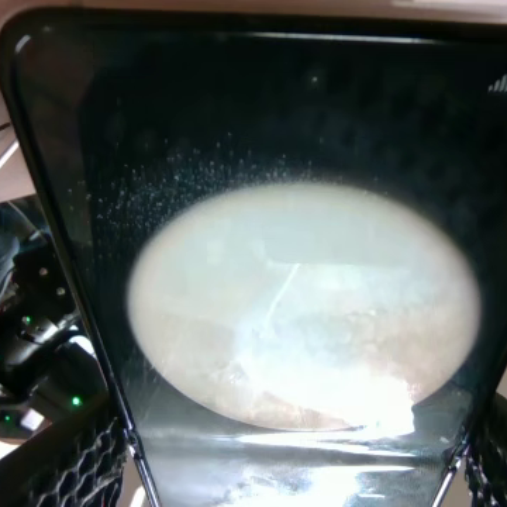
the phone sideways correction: right 0.003 metres
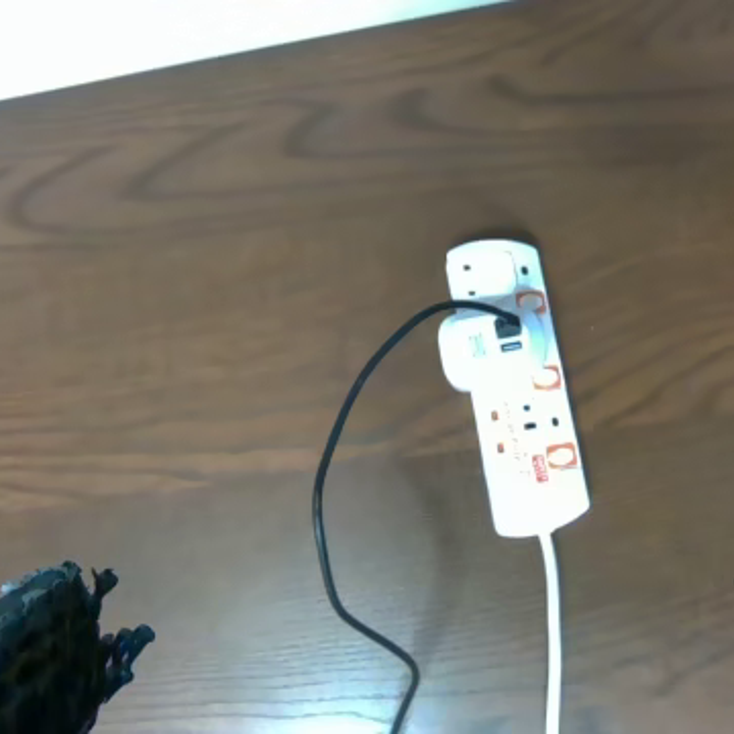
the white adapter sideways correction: right 0.059 metres
